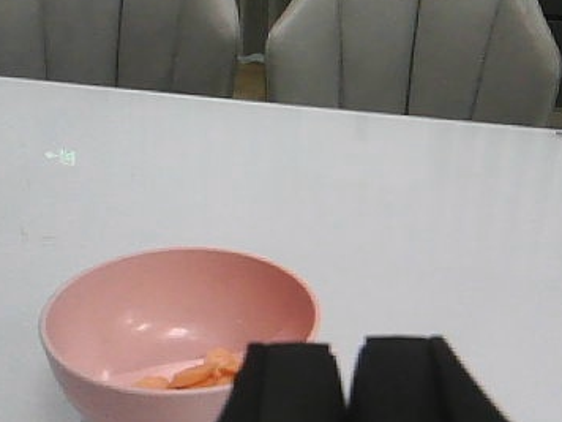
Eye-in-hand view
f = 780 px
Which one is less deep in the scene, pixel (273,52) or pixel (212,376)? Pixel (212,376)
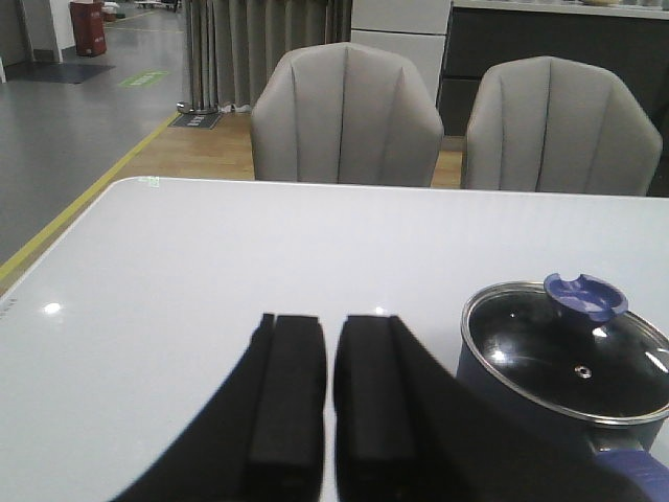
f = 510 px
Which one is less deep in the scene, pixel (327,247) or pixel (482,140)? Pixel (327,247)
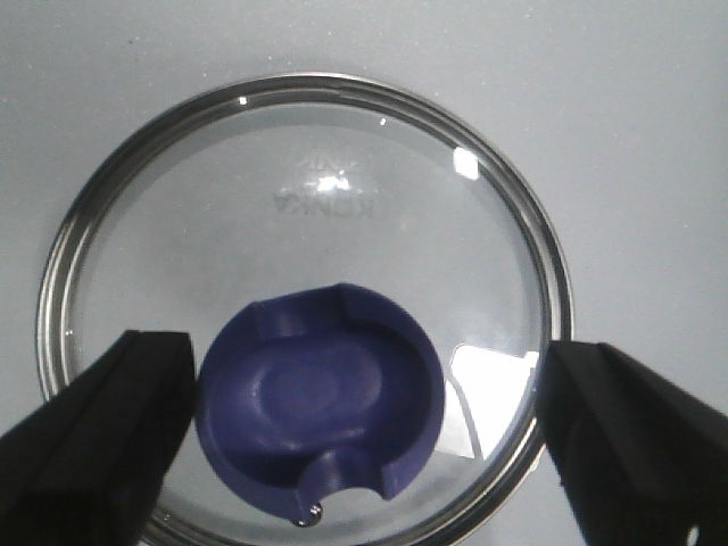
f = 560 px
Which one is less deep in the scene, pixel (433,59) or pixel (114,405)? Pixel (114,405)
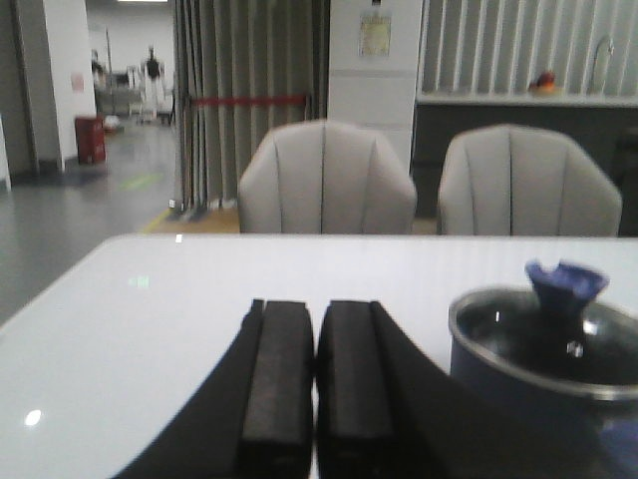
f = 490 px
Which one is less deep in the scene, pixel (330,454) or pixel (243,272)? Pixel (330,454)
